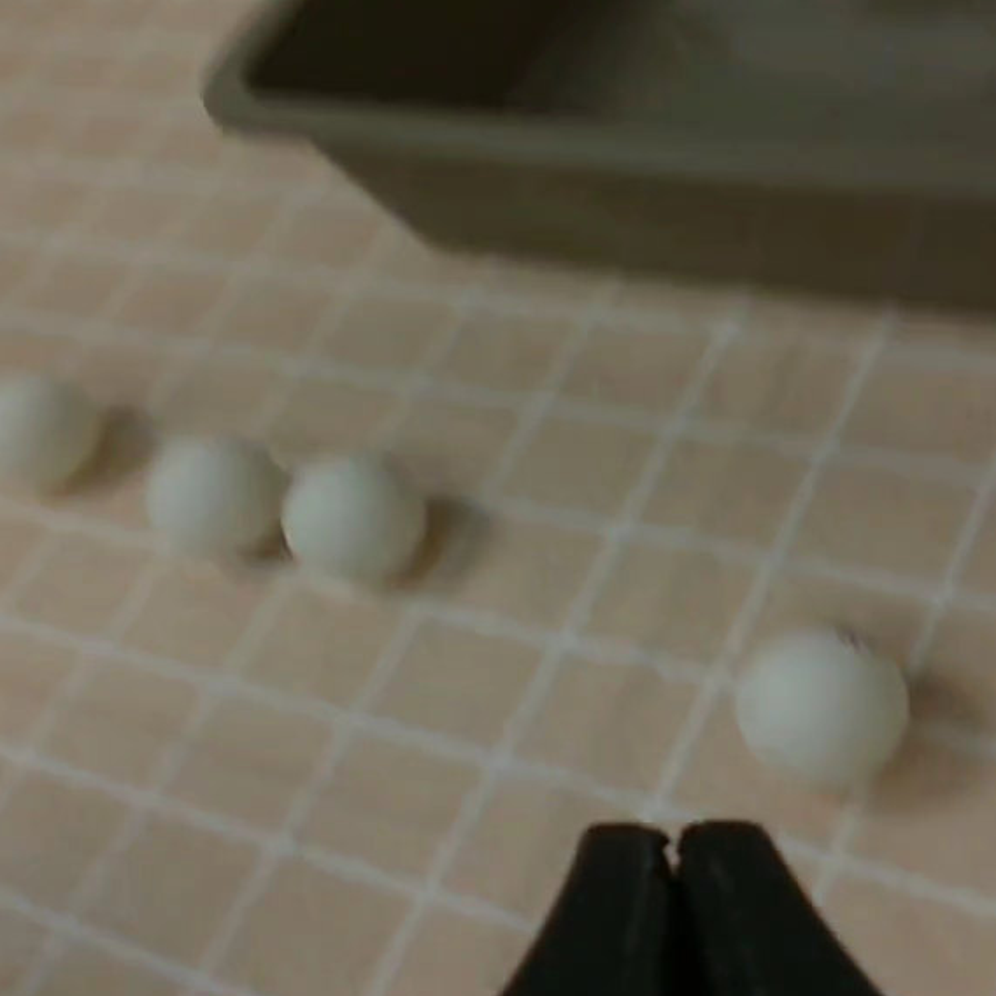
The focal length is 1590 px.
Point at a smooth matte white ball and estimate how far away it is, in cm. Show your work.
Pixel: (37, 418)
Endpoints: (13, 483), (52, 378)
Size in pixels = sqrt((52 - 13)**2 + (483 - 378)**2) = 112 px
True size ~ 3.6 cm
Depth = focal length * true size / size in pixels = 1590 * 3.6 / 112 = 51.1 cm
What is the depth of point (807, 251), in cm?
45.1
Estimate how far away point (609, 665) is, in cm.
42.6
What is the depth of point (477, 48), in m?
0.584
